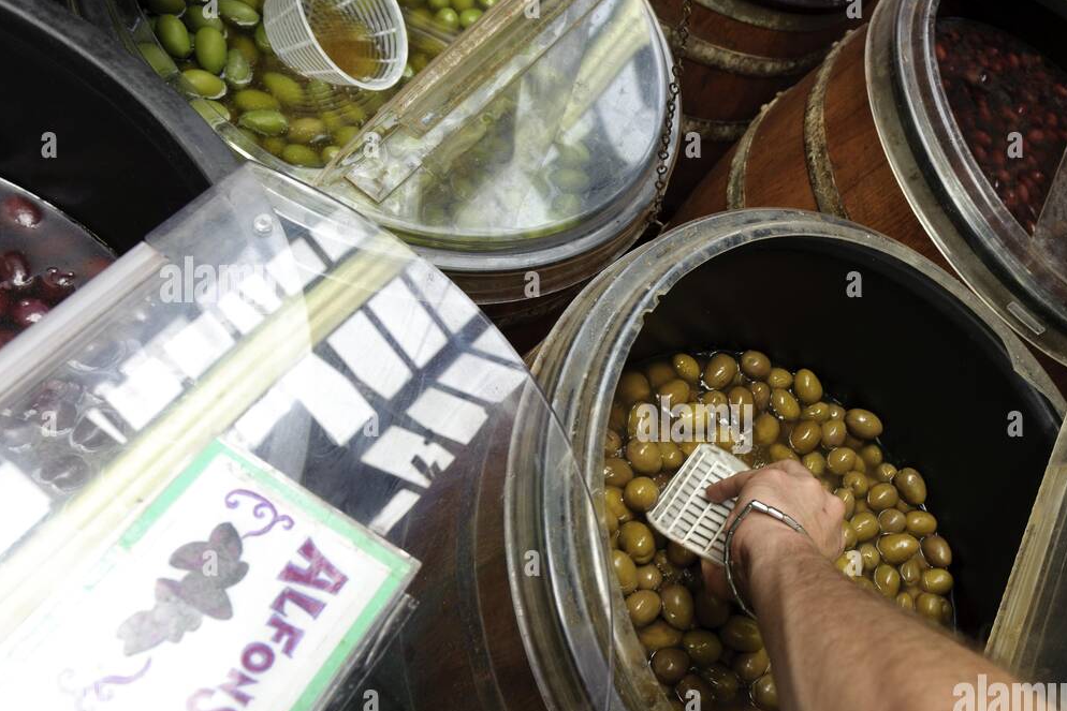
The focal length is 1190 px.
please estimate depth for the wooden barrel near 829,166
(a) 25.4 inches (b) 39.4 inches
b
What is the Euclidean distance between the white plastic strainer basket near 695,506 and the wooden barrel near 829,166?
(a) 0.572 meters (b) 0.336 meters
b
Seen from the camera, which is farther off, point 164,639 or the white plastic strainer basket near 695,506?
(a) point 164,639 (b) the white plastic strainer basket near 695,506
b
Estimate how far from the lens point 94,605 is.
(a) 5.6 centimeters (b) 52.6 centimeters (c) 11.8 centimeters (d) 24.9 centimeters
b
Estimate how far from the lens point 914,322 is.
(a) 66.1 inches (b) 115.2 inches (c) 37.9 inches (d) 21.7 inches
c
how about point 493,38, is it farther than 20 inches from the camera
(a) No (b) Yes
b
